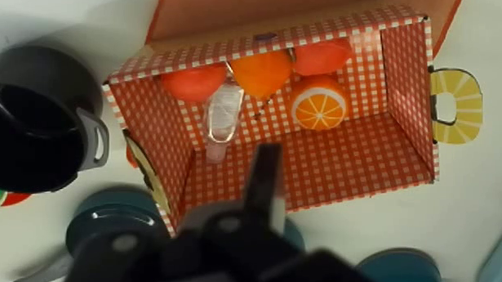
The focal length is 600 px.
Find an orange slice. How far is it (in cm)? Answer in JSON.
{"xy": [320, 95], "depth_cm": 56.0}
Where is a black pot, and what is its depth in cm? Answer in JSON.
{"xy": [19, 127], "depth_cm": 57.9}
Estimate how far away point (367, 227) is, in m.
0.73
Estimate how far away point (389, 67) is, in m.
0.58
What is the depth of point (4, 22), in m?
0.53
